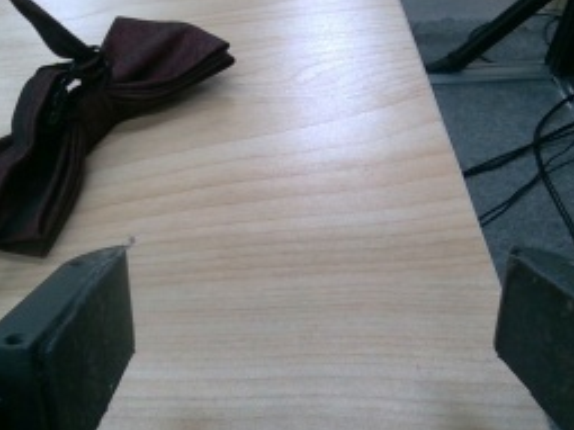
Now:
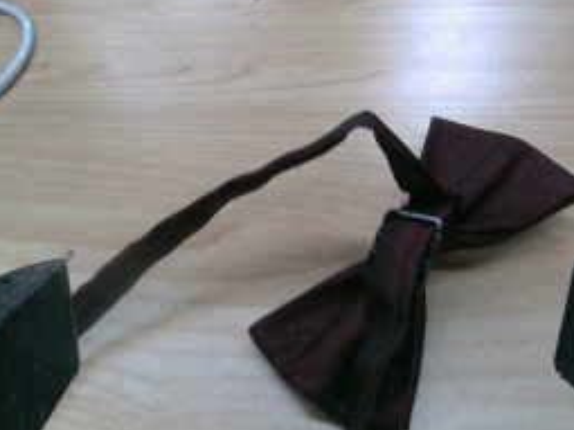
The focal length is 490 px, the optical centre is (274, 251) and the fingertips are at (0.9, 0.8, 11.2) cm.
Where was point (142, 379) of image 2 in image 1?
out of view
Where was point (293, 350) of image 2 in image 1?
out of view
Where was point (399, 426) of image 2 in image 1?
[44, 243]
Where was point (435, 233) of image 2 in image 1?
[68, 74]
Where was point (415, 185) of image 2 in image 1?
[71, 52]
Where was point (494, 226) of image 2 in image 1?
[150, 82]
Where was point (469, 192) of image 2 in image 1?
[132, 61]
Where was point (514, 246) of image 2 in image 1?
[186, 108]
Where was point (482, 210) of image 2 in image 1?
[147, 75]
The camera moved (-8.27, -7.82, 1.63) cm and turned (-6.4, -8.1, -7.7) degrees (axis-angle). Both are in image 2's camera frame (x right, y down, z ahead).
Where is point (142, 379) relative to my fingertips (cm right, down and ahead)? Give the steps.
Same point in image 1: out of view, so can't triangulate
Depth ≈ 16.1 cm
Right of the camera = (x − centre x) × depth ÷ focal length = (142 − 274) × 16.1 ÷ 490 = -4.3 cm
Down from the camera = (y − centre y) × depth ÷ focal length = (379 − 251) × 16.1 ÷ 490 = 4.2 cm
From the fingertips = (right, down, depth) − fingertips = (-4.3, 4.2, 16.1) − (0.9, 0.8, 11.2) = (-5.2, 3.4, 4.9) cm
Between the fingers? no
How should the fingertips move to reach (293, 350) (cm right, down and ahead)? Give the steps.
Same point in image 1: out of view, so can't triangulate
Depth ≈ 15.0 cm
Right of the camera = (x − centre x) × depth ÷ focal length = (293 − 274) × 15.0 ÷ 490 = 0.6 cm
Down from the camera = (y − centre y) × depth ÷ focal length = (350 − 251) × 15.0 ÷ 490 = 3.0 cm
From the fingertips = (right, down, depth) − fingertips = (0.6, 3.0, 15.0) − (0.9, 0.8, 11.2) = (-0.3, 2.2, 3.8) cm
Between the fingers? no
